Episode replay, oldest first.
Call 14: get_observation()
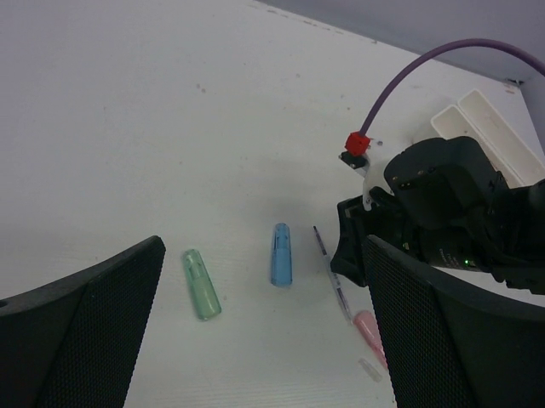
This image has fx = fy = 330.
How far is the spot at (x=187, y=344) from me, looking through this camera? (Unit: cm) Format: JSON {"estimate_cm": 37.1}
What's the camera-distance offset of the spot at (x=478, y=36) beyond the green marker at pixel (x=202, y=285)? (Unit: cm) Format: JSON {"estimate_cm": 36.1}
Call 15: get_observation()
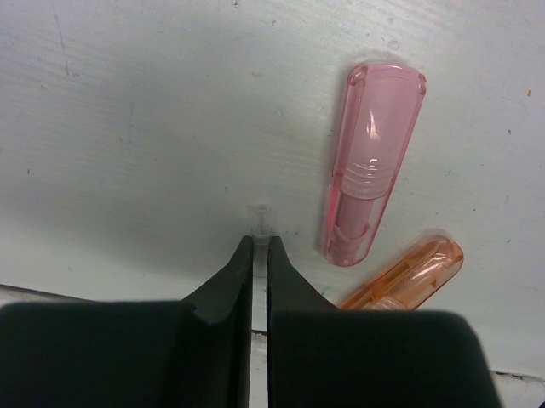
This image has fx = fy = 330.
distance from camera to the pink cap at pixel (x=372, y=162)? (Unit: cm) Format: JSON {"estimate_cm": 13.2}
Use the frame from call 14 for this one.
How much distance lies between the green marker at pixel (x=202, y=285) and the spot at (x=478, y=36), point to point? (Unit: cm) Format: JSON {"estimate_cm": 81.5}
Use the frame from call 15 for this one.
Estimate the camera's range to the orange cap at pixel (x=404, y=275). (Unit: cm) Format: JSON {"estimate_cm": 15.5}
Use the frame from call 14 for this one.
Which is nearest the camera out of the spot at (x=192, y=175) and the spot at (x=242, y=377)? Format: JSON {"estimate": "spot at (x=242, y=377)"}
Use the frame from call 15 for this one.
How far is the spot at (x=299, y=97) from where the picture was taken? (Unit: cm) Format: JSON {"estimate_cm": 12.3}
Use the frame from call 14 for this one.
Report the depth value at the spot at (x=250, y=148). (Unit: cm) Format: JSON {"estimate_cm": 49.7}
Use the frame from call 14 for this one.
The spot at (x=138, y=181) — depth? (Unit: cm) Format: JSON {"estimate_cm": 42.1}
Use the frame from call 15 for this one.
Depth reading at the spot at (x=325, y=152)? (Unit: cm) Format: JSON {"estimate_cm": 13.3}
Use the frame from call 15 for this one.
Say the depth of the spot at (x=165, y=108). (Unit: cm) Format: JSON {"estimate_cm": 12.3}
